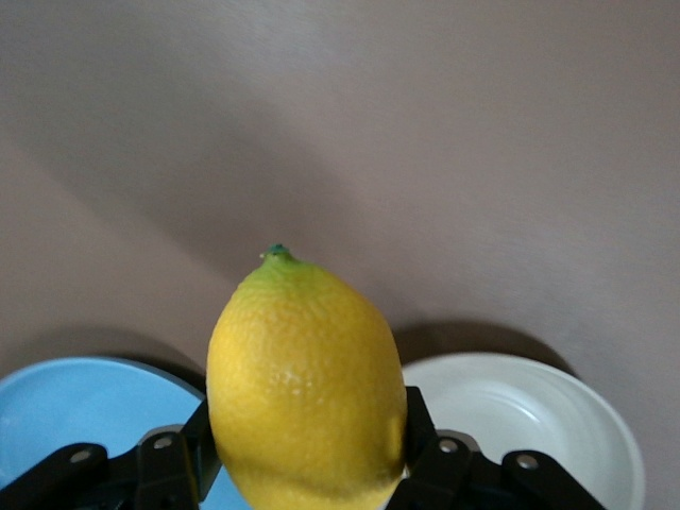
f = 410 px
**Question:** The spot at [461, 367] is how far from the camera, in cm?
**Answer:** approximately 24.3 cm

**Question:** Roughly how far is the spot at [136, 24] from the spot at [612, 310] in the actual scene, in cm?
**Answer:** approximately 31.2 cm

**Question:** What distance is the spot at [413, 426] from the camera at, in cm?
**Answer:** approximately 12.8 cm

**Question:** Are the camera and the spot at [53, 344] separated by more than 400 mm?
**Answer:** no

